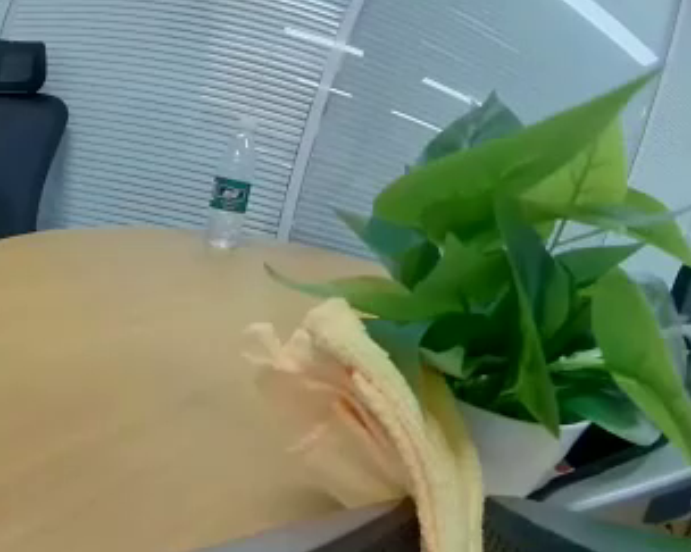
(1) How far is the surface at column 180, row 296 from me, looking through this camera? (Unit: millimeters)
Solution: 395 mm
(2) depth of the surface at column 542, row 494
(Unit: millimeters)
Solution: 108 mm
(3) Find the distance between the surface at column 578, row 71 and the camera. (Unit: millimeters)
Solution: 940 mm
